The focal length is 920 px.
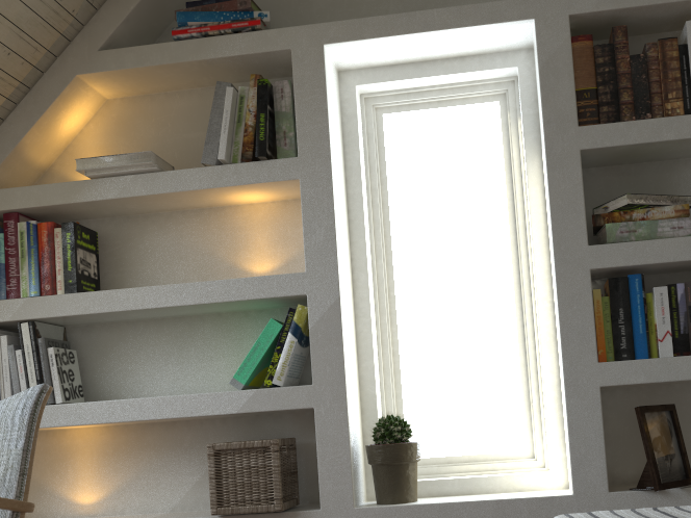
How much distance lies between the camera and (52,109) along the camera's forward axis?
2.88 meters

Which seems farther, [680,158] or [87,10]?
[87,10]

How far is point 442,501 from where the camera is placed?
2454 millimetres

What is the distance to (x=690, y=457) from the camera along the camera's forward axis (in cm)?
252

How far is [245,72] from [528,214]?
0.96 meters

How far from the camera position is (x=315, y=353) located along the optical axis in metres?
2.58

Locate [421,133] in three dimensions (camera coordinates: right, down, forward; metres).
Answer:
(0.25, -0.40, 3.00)

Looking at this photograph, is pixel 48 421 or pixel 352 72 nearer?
pixel 48 421

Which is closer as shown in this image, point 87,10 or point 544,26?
point 544,26

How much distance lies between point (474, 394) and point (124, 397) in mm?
1091

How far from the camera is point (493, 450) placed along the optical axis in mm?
2783

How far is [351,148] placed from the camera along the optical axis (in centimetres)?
287

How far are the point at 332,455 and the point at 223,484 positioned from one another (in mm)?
316

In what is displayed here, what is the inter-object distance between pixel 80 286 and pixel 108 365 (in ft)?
0.90

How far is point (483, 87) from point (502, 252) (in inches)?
20.2

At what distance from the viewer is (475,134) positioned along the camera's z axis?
2.97m

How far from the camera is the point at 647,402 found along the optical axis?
2565 millimetres

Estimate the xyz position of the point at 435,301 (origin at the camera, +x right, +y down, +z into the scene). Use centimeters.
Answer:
(29, 13, 290)

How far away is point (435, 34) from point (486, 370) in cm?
101

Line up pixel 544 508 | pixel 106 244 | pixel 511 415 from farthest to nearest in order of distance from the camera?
1. pixel 106 244
2. pixel 511 415
3. pixel 544 508

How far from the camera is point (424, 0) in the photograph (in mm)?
2904

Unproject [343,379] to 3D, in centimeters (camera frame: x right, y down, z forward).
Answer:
(0, 34, 255)

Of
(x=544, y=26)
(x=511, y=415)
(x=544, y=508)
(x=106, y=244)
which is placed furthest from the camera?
(x=106, y=244)
